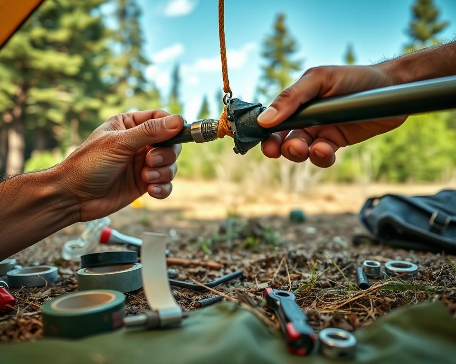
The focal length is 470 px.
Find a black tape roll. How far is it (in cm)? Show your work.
Location: (108, 259)
Endpoints: (80, 261), (137, 256)
Apparent size = sqrt((137 - 80)**2 + (261 - 256)**2) = 57 px
Real size ~ 7.7 cm
Distance = focal length * real size / apparent size = 470 * 7.7 / 57 = 63.5 cm
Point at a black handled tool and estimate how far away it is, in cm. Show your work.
Location: (291, 321)
Endpoints: (271, 288), (308, 352)
Apparent size = sqrt((308 - 271)**2 + (352 - 288)**2) = 74 px
Real size ~ 7.5 cm
Distance = focal length * real size / apparent size = 470 * 7.5 / 74 = 47.6 cm
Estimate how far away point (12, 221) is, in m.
0.670
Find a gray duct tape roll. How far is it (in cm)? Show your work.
Location: (110, 277)
Endpoints: (77, 279), (140, 276)
Apparent size = sqrt((140 - 77)**2 + (279 - 276)**2) = 63 px
Real size ~ 8.1 cm
Distance = focal length * real size / apparent size = 470 * 8.1 / 63 = 60.4 cm
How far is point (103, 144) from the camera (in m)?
0.678
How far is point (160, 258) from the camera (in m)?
0.501
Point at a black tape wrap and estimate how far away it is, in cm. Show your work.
Location: (246, 124)
Endpoints: (241, 100), (251, 148)
Apparent size = sqrt((251 - 241)**2 + (148 - 100)**2) = 49 px
Real size ~ 6.4 cm
Distance = focal length * real size / apparent size = 470 * 6.4 / 49 = 61.4 cm
